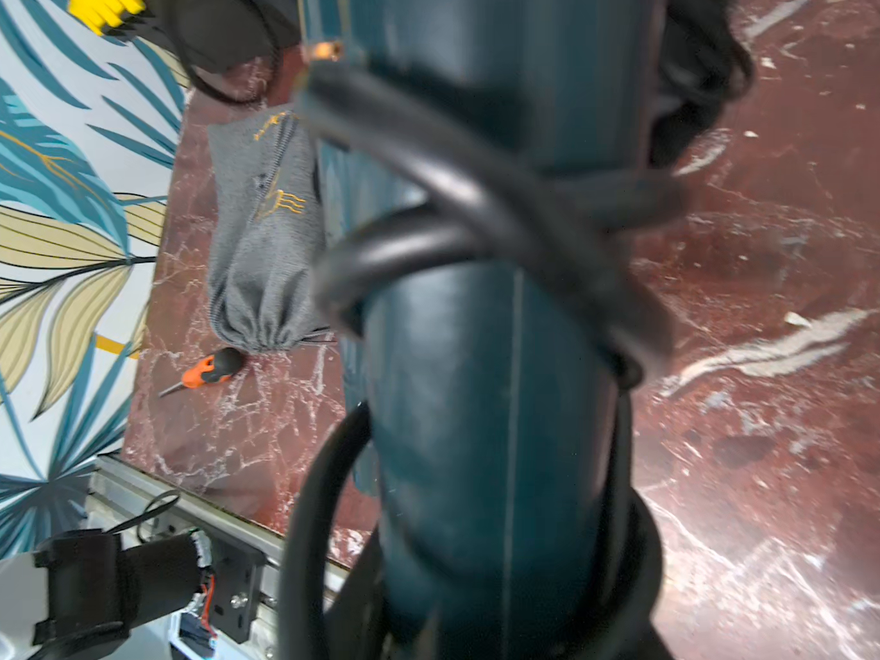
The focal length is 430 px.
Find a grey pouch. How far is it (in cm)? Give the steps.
Pixel: (269, 215)
Edges: (264, 111), (265, 351)
Size in the image = sqrt((265 - 264)^2 + (351 - 111)^2) = 240 px
True size: about 20.3 cm
Depth = focal length * true size / size in the image = 430 * 20.3 / 240 = 36.4 cm
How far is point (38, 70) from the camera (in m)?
0.577
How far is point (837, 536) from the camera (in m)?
0.204
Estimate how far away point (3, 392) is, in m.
0.548
